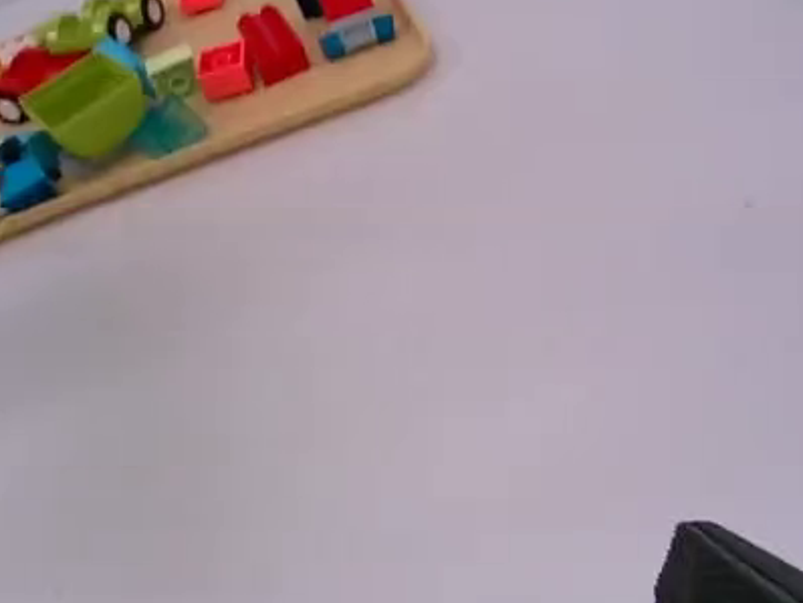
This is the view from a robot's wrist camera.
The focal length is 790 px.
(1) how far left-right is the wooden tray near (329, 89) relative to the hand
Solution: Maybe 2.5 centimeters to the right.
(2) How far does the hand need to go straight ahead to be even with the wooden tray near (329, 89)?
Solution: 42.4 centimeters forward.
